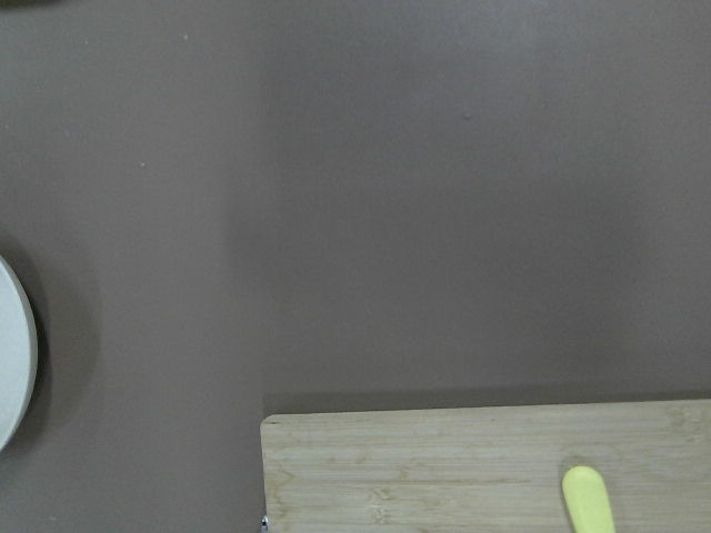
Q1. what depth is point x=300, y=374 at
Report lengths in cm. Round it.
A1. 34 centimeters

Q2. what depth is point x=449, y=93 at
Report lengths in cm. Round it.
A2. 32 centimeters

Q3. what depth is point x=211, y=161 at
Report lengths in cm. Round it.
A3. 35 centimeters

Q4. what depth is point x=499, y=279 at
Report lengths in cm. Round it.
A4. 32 centimeters

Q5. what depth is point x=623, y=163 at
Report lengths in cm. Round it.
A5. 30 centimeters

